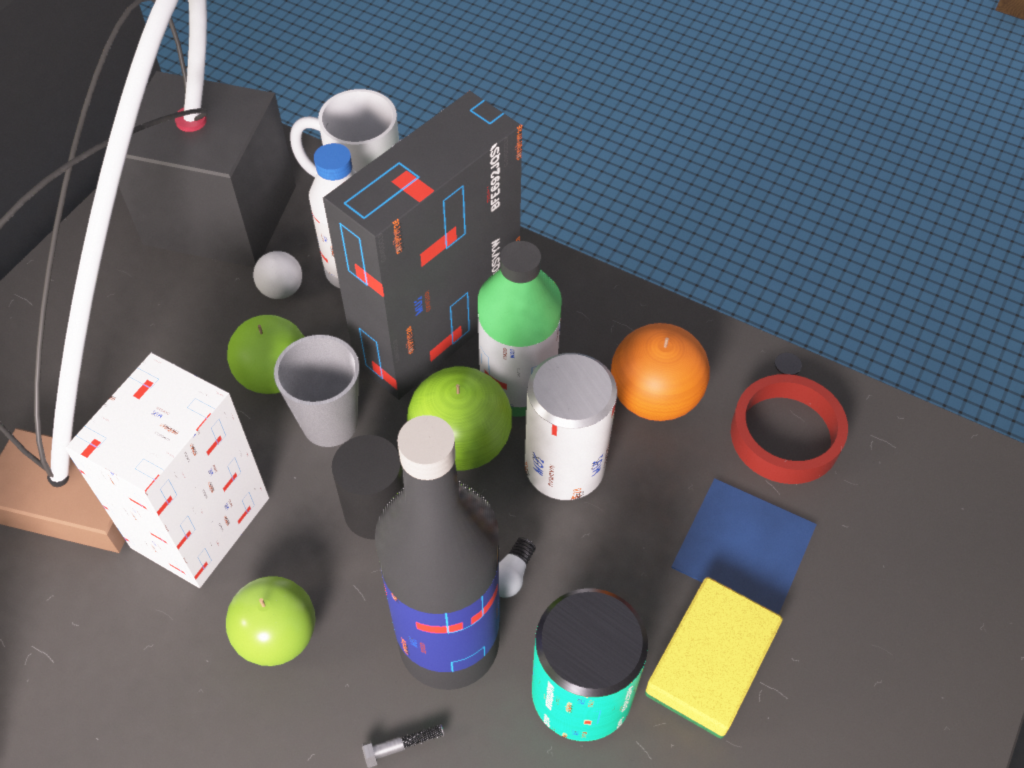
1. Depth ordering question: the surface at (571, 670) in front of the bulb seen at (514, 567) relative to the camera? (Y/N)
Y
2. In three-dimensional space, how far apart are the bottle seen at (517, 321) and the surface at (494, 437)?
96 millimeters
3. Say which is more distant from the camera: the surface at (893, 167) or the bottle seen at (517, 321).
the surface at (893, 167)
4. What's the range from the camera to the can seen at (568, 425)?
808 millimeters
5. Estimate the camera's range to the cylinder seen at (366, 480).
830 millimeters
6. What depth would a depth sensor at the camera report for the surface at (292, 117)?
2406 millimeters
